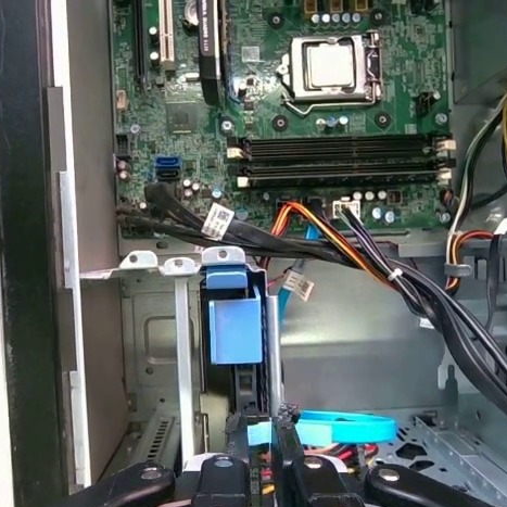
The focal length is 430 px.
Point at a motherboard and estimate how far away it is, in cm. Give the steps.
Pixel: (254, 105)
Endpoints: (115, 115), (448, 115)
Size in pixels = 448 - 115 = 333 px
Actual size: about 24.4 cm
Distance from the camera = focal length * actual size / size in pixels = 430 * 24.4 / 333 = 31.5 cm
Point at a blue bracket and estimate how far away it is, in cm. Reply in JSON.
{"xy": [319, 428], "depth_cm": 16.9}
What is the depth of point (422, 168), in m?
0.305
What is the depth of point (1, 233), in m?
0.156
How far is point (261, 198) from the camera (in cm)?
31.1
